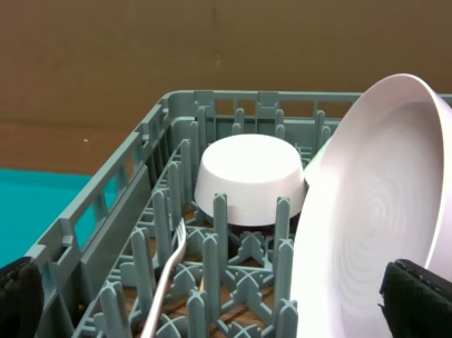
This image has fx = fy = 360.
how far left-right is the plate at (x=385, y=214) relative to the hand
Measure in millimeters. right by 114
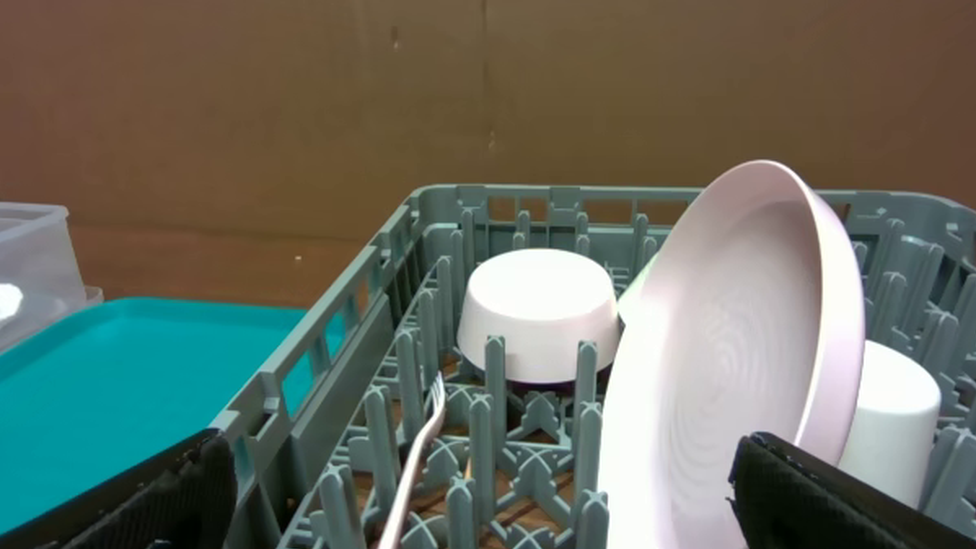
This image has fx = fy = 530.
how far left-right is the fork relative to the hand
Measure in millimeters. left by 43
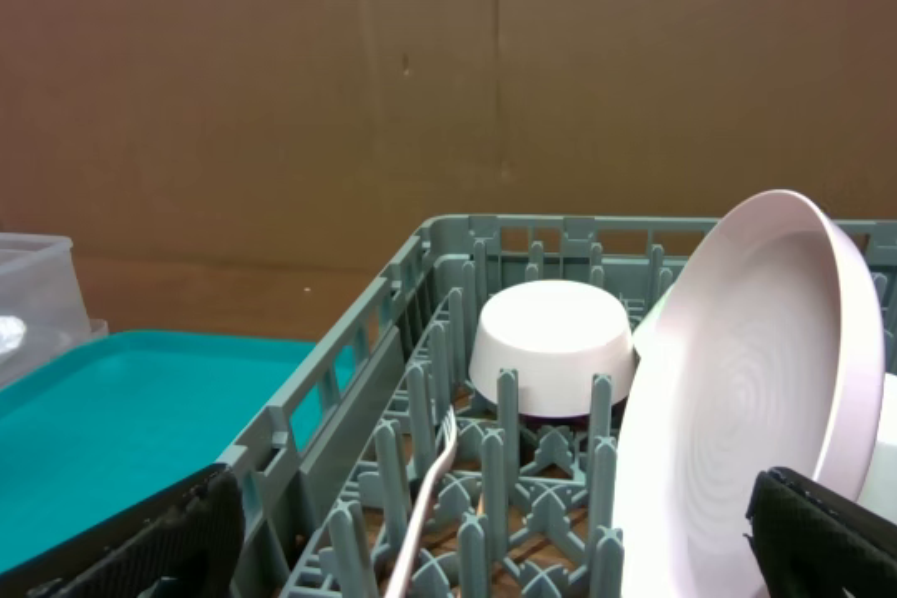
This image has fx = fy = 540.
how far left-right is the fork relative to the hand
Measure in millimeters. left by 43
